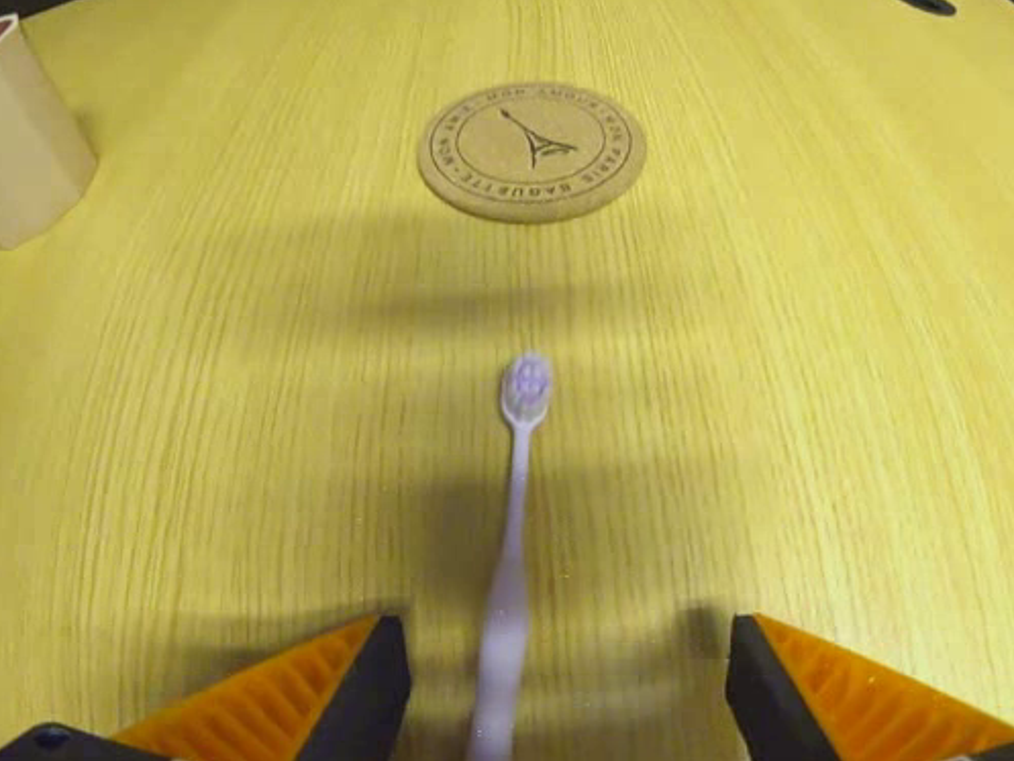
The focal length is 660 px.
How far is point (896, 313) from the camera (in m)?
0.203
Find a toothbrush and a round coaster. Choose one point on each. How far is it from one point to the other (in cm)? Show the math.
Toothbrush: at (500, 662), depth ~ 14.0 cm
Round coaster: at (527, 156), depth ~ 24.1 cm
Gap in the image plane ~ 16.9 cm
Depth gap = 24.1 - 14.0 = 10.1 cm
Distance = sqrt(gap in the image plane**2 + depth gap**2) = sqrt(16.9**2 + 10.1**2) = 19.7 cm
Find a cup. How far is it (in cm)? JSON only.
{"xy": [27, 176], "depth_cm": 20.6}
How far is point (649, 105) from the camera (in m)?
0.264
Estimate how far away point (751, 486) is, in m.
0.170
